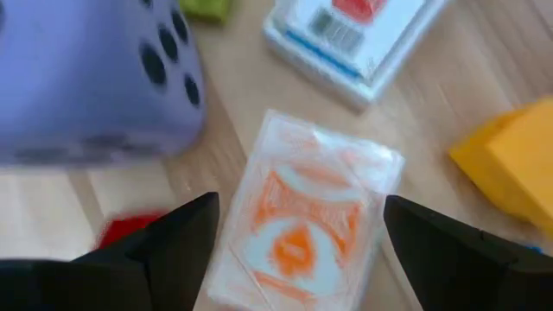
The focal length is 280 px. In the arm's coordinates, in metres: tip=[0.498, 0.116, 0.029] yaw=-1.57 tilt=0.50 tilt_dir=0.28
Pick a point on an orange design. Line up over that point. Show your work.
Orange design: at (307, 216)
Spot straight below the gripper: (307, 201)
Gap right in the image ~ 0.000 m
Gap up in the image ~ -0.007 m
Image right, in the arm's axes = (cos(yaw), sin(yaw)) = (cos(-1.57), sin(-1.57)) = (0.001, -1.000)
Image up, in the arm's axes = (-sin(yaw), cos(yaw)) = (1.000, 0.001)
Move = gap right * image right + gap up * image up = 0.000 * (0.001, -1.000) + (-0.007) * (1.000, 0.001) = (-0.007, 0.000) m
New position = tip + move = (0.498, 0.116) + (-0.007, 0.000) = (0.491, 0.116) m
Length of the move = sqrt((-0.007)**2 + 0.000**2) = 0.007 m
Already lined up (within 0.02 m)? 0.007 < 0.02, so yes
